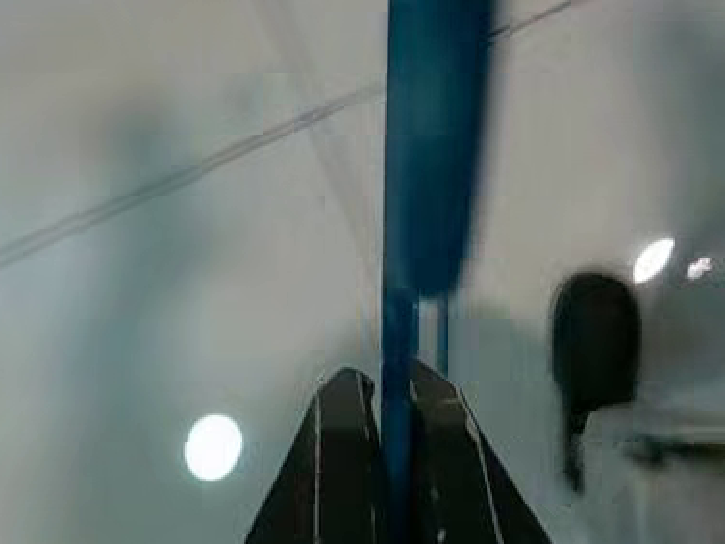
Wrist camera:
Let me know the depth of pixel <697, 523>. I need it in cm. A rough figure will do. 28 cm
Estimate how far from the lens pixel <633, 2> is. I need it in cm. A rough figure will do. 66 cm
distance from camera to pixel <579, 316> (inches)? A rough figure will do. 24 in
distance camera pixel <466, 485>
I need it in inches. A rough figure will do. 3 in
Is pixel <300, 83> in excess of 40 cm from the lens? yes
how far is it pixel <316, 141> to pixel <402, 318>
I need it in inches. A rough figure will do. 24 in
